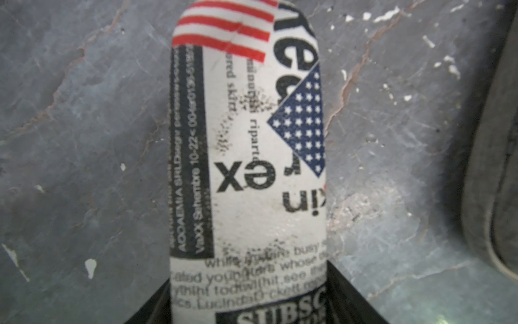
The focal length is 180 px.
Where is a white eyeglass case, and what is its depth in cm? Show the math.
Pixel: (248, 168)
Endpoints: (169, 162), (324, 160)
Size in the image = sqrt((324 - 169)^2 + (162 - 160)^2) = 155 px
Real size: about 5.8 cm
Depth = focal length * real size / size in the image = 180 * 5.8 / 155 = 6.7 cm
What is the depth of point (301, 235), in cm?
6.6
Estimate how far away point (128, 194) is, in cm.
10.1
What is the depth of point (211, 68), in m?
0.064
